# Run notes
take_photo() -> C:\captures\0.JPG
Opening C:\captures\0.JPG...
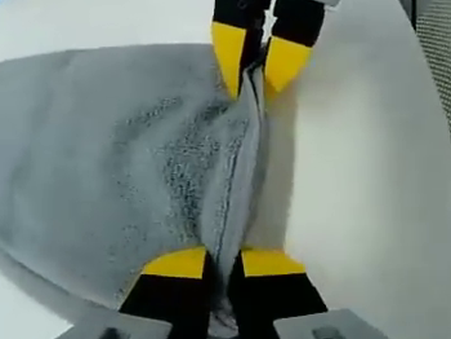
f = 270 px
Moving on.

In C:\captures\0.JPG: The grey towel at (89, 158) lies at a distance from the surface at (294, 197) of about 0.122 m.
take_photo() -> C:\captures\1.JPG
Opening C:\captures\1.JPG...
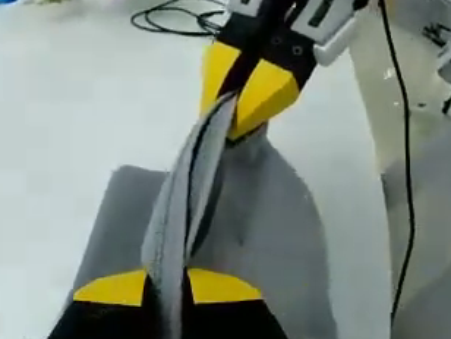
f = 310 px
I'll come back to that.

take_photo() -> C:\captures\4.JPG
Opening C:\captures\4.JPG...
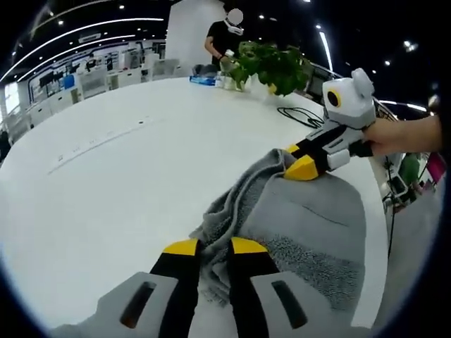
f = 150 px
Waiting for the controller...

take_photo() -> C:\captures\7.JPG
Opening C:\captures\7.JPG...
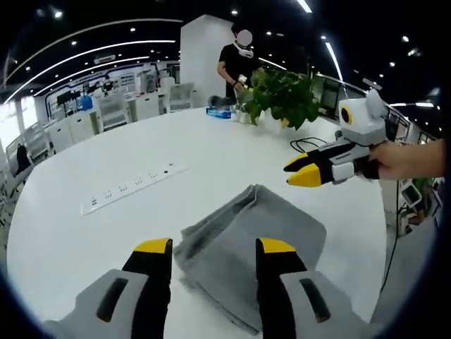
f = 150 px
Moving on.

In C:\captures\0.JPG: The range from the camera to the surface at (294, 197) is 0.139 m.
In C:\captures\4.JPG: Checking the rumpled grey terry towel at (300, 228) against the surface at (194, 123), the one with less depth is the rumpled grey terry towel at (300, 228).
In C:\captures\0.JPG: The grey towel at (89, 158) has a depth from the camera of 0.155 m.
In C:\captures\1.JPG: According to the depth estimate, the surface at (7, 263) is 0.198 m from the camera.
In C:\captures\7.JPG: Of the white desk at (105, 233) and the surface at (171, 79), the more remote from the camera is the surface at (171, 79).
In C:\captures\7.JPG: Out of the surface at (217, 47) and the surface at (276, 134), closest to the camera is the surface at (276, 134).
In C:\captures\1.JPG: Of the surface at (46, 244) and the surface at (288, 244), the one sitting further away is the surface at (288, 244).
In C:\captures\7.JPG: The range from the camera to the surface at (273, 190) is 0.326 m.
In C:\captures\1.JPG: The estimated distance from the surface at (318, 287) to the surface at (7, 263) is 0.257 m.
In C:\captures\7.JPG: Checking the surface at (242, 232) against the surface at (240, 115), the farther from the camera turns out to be the surface at (240, 115).
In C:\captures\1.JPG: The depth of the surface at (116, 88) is 0.385 m.
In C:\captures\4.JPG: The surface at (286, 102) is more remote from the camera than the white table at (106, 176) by 0.538 m.
